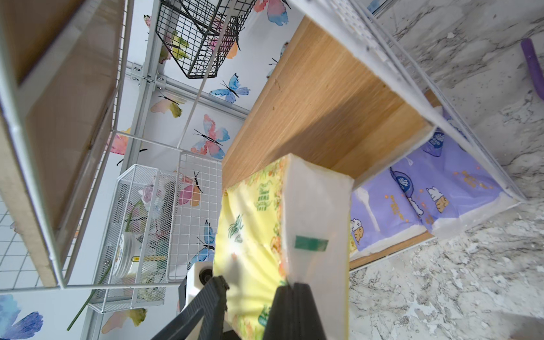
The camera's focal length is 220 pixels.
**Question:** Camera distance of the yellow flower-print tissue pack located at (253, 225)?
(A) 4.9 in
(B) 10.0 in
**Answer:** A

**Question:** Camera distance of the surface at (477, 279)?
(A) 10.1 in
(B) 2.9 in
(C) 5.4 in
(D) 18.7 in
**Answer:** A

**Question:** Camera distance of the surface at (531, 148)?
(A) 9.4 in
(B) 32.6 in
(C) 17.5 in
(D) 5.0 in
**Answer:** A

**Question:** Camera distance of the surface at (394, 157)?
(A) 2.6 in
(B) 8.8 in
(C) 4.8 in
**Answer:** C

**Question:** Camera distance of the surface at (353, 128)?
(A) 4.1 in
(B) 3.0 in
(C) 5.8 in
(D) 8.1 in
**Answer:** C

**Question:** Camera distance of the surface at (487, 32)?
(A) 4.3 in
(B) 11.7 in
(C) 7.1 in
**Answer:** B

